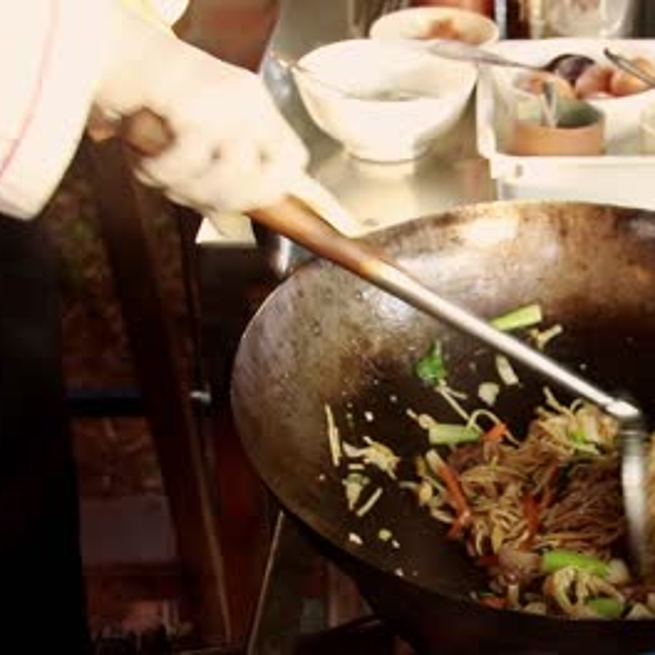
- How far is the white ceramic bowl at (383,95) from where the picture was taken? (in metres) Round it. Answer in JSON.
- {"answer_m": 1.9}
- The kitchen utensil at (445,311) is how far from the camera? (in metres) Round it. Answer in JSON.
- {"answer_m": 1.5}
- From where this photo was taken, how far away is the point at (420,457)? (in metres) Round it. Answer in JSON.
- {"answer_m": 1.6}
